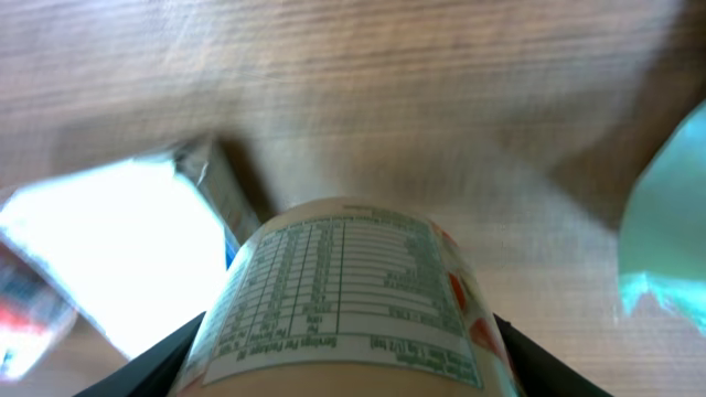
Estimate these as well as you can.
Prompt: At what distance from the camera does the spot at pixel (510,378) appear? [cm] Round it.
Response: 6cm

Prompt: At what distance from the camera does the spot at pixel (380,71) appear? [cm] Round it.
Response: 11cm

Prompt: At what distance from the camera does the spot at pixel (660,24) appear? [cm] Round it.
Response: 9cm

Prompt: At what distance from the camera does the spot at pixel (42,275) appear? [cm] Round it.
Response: 18cm

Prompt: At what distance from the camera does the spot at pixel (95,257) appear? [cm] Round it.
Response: 13cm

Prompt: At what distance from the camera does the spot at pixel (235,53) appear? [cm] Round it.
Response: 11cm

